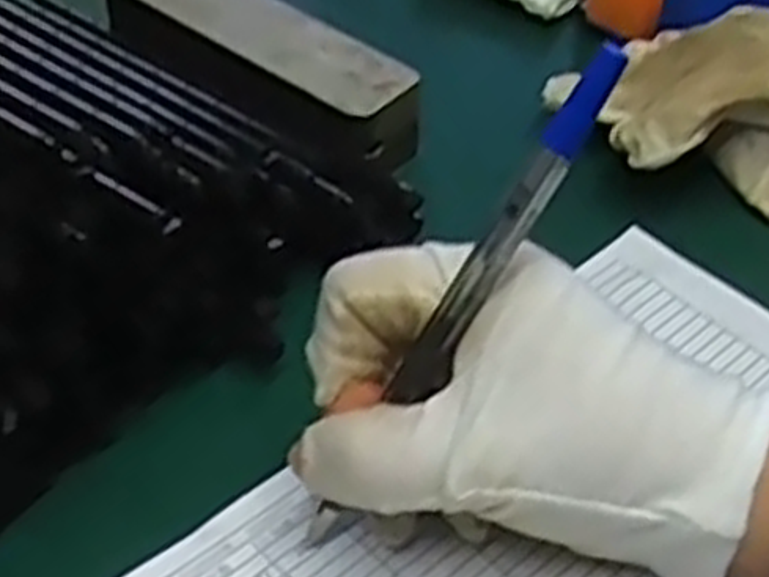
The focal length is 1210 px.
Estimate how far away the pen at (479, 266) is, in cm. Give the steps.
Edge pixels: (618, 45), (318, 543)
True size across the line of sight ≈ 13.3 cm
Apparent size = √((618 − 318)² + (543 − 45)²) = 581 px
Depth = focal length × true size / apparent size = 1210 × 13.3 / 581 = 27.7 cm
